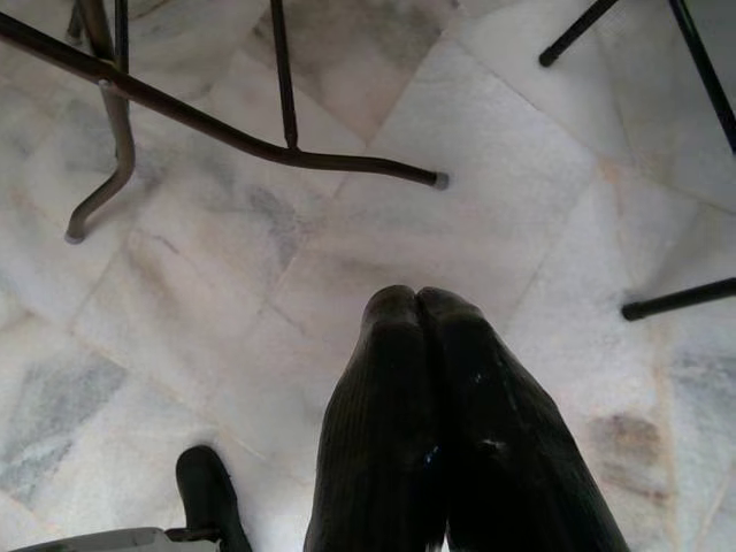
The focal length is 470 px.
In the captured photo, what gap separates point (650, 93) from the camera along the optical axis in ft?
2.442

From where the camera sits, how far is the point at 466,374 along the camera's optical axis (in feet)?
0.210

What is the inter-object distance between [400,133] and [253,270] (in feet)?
1.073

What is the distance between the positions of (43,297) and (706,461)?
3.383ft

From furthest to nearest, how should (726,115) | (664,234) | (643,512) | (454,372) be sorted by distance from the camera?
(664,234) → (643,512) → (726,115) → (454,372)

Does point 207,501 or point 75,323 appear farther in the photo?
point 75,323

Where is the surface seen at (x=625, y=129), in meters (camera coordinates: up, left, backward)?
(0.225, -0.406, -0.729)

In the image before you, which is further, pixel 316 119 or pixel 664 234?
pixel 316 119

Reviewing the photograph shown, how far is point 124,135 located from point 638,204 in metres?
0.716

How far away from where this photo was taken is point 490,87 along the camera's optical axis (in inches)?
30.13

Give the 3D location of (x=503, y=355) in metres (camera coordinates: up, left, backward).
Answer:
(-0.013, -0.020, -0.069)

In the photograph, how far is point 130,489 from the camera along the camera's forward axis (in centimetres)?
67.8

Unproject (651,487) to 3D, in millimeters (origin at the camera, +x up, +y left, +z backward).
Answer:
(-285, -373, -608)

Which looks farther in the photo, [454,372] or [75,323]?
[75,323]

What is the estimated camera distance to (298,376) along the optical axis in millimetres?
683

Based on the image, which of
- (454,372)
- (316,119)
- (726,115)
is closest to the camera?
(454,372)

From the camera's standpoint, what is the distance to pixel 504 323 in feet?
2.217

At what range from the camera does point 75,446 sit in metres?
0.706

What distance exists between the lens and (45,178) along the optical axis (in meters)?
0.840

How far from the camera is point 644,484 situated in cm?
61.0

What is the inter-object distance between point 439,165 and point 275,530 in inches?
23.28

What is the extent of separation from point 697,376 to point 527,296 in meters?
0.247

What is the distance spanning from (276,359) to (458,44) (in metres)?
0.607
